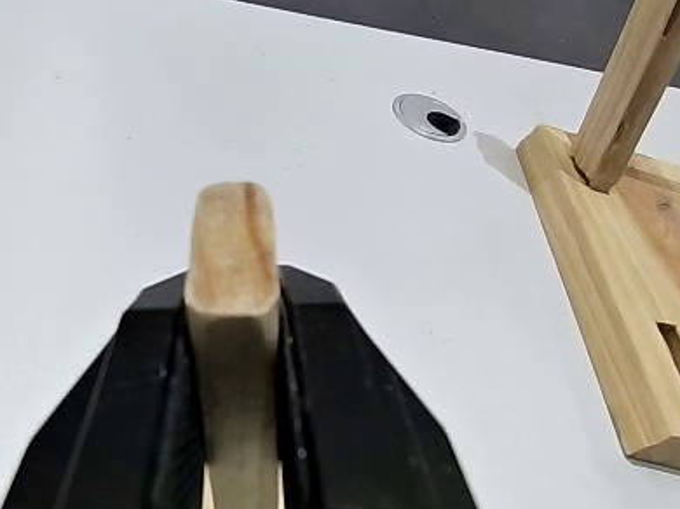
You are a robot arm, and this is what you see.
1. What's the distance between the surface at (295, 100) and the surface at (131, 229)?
18.9 centimetres
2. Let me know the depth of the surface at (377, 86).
45.4 centimetres
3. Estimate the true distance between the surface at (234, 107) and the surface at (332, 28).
17.6 centimetres
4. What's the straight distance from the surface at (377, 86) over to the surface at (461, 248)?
18.2 centimetres
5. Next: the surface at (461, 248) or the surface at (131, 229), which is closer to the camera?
the surface at (131, 229)
